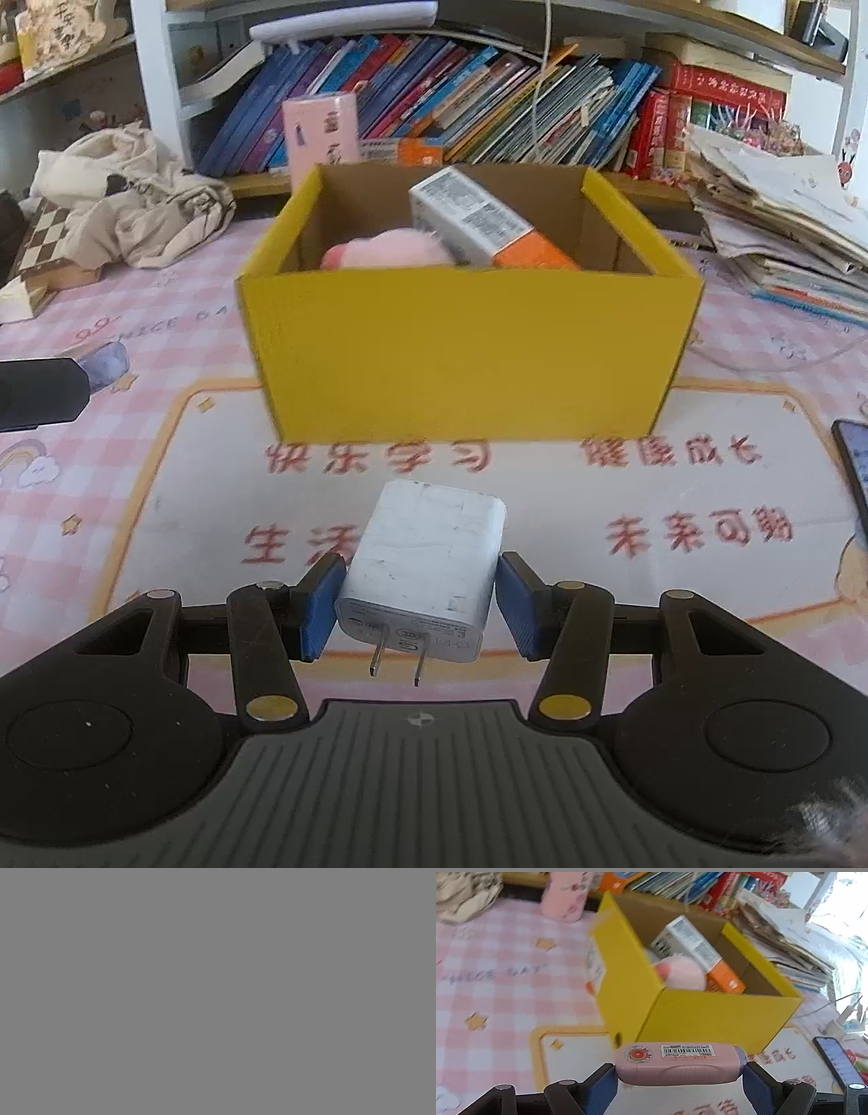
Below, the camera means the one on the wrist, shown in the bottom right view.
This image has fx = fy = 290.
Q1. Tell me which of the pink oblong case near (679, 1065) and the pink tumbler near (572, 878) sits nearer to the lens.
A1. The pink oblong case.

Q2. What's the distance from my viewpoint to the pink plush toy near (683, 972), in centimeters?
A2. Around 32.8 cm.

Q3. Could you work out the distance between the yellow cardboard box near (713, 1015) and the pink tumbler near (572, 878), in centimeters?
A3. Around 34.7 cm.

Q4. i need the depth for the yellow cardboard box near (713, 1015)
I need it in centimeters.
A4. Around 30.7 cm.

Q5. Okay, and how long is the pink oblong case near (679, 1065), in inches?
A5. Around 2.6 in.

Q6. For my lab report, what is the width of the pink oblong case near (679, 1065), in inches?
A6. Around 0.9 in.

